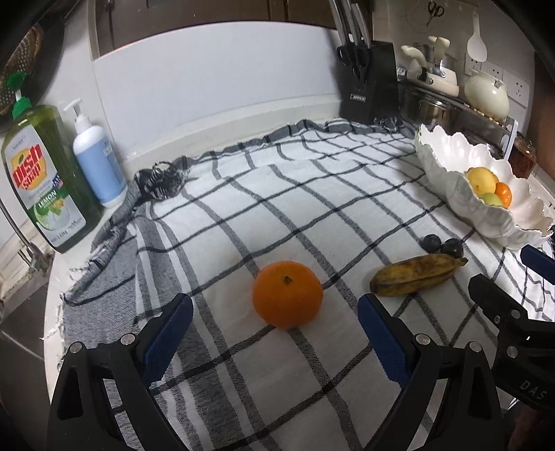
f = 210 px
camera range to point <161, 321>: 7.7cm
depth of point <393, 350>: 6.5cm
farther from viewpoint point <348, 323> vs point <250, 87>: point <250, 87>
